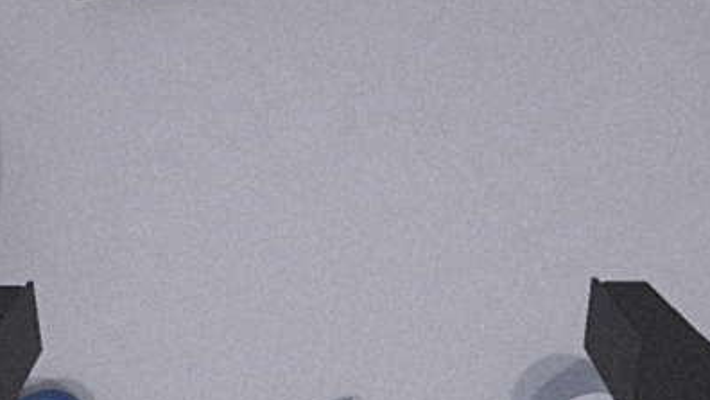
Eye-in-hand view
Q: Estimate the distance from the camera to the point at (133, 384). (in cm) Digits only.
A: 22.5
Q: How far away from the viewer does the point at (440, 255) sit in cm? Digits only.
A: 22.8
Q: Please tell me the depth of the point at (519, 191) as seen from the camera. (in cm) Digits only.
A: 22.7
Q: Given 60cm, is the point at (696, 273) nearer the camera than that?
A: Yes
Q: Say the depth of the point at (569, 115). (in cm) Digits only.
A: 22.3
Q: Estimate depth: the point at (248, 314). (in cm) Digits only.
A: 22.4
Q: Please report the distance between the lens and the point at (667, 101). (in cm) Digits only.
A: 22.6
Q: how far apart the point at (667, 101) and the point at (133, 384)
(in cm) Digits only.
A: 16.3
